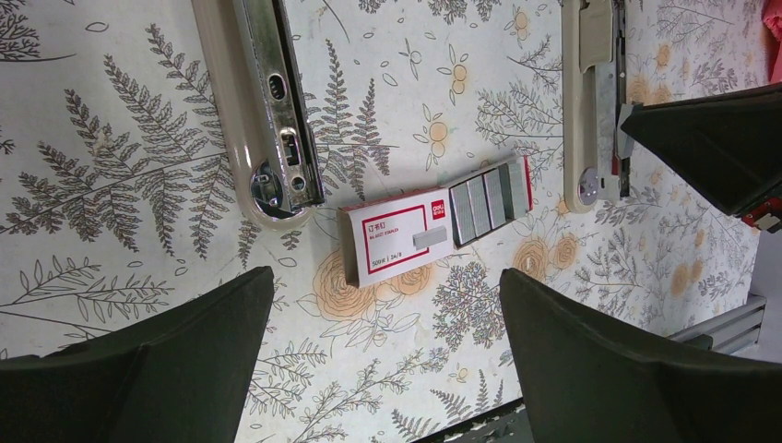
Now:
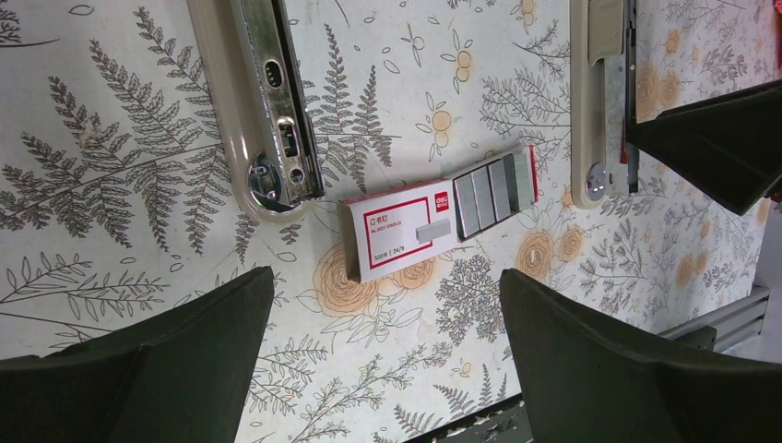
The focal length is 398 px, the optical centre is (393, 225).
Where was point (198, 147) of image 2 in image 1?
[204, 155]
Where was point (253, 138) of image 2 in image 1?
[256, 148]
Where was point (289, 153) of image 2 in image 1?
[291, 162]
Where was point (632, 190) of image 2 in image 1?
[624, 194]
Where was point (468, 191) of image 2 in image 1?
[464, 199]
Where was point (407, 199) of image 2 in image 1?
[404, 207]
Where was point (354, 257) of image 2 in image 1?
[353, 263]
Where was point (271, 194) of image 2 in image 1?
[273, 201]
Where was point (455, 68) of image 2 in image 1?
[451, 81]
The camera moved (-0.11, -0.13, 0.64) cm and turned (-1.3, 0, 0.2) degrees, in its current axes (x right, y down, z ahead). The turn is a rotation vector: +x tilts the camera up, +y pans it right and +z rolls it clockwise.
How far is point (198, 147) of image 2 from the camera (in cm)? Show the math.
In image 1: (204, 155)
Lens distortion: small
Without the rotation = (204, 155) rotated by (1.3, 0, -0.2) degrees = (203, 146)
Parallax in x = 203 - 198 = 5 px, too small to triangulate
Depth by eye: about 15.7 cm
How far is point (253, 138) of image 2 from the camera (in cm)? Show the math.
In image 1: (256, 148)
Lens distortion: small
Without the rotation = (256, 148) rotated by (1.3, 0, -0.2) degrees = (255, 139)
Parallax in x = 255 - 253 = 2 px, too small to triangulate
Depth by eye: about 15.9 cm
